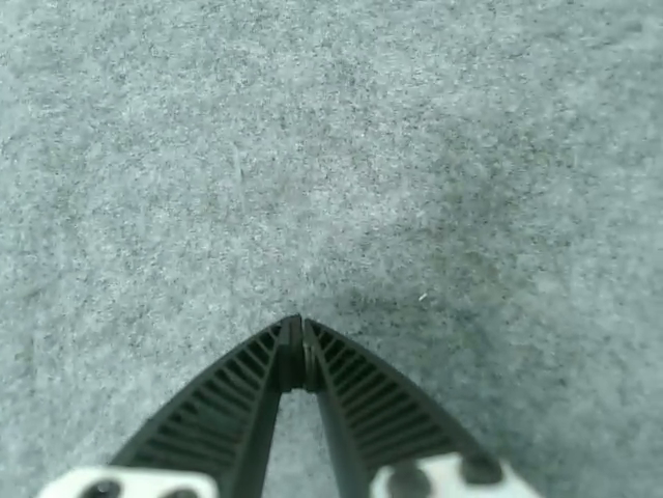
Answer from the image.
What depth does the camera see the spot at (256, 43) at? 217 millimeters
Is the spot at (151, 122) less than 400 millimeters away from where the picture was taken? yes
Of the spot at (207, 89) and the spot at (415, 354), is the latter farther from the camera? no
